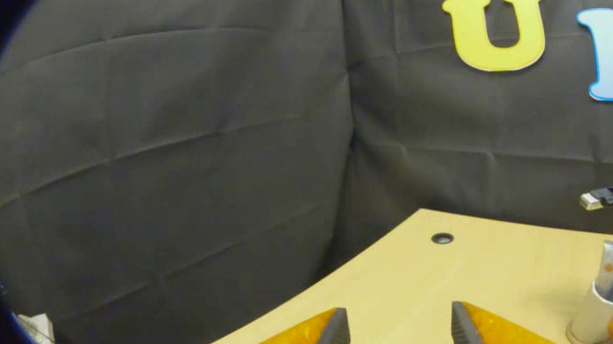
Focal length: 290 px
Operator: Give the depth of pixel (420, 295) relative to the camera. Report lengths in millimeters. Tell me briefly.
Robot: 441 mm or so.
Operator: How far does the camera sit from pixel (338, 256) (millimeters)? Answer in a sentence.
Robot: The depth is 1219 mm.
Operator: Estimate depth: pixel (311, 242). Report lengths in millimeters. Answer in a sentence.
Robot: The camera is 1107 mm from pixel (311, 242).
Operator: Measured from the camera, is pixel (186, 257) farther than pixel (404, 246)? Write 1 for yes and 0 for no.
Robot: 1
Operator: What's the range from the camera to pixel (593, 246) (millimeters)? Tell me briefly.
Robot: Estimated at 395 mm.
Operator: Tell me how far into the scene pixel (576, 283) sits, measured from the camera. Report lengths in millimeters. Answer in a sentence.
Robot: It's roughly 313 mm from the lens.
